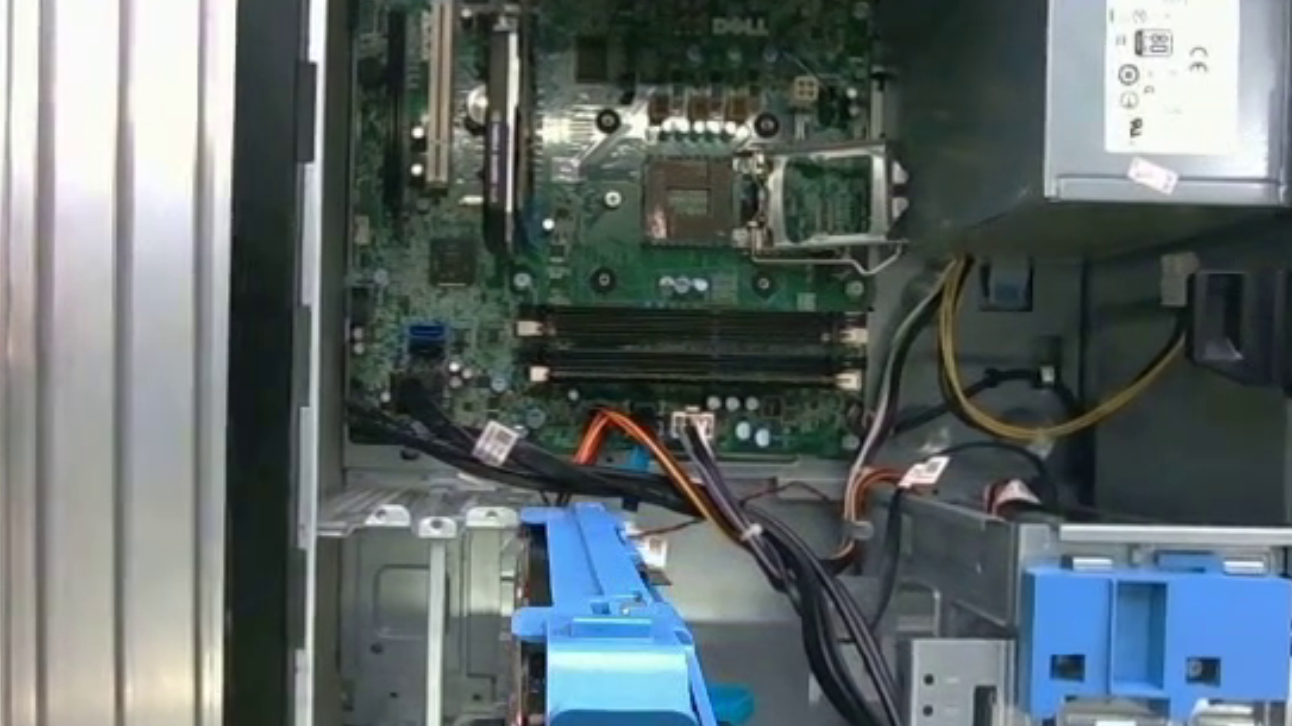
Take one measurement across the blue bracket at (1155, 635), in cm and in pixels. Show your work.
Actual span ~ 4.5 cm
Edges: (1154, 702), (1157, 557)
Apparent span = sqrt((1157 - 1154)**2 + (702 - 557)**2) = 145 px
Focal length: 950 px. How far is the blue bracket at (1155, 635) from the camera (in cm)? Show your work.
Distance from the camera = focal length * actual span / apparent span = 950 * 4.5 / 145 = 29.5 cm
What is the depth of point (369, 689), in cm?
45.7
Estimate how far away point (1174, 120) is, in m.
0.30
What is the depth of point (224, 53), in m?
0.46
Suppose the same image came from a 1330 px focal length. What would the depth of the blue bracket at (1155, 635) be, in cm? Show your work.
Distance from the camera = focal length * actual span / apparent span = 1330 * 4.5 / 145 = 41.3 cm
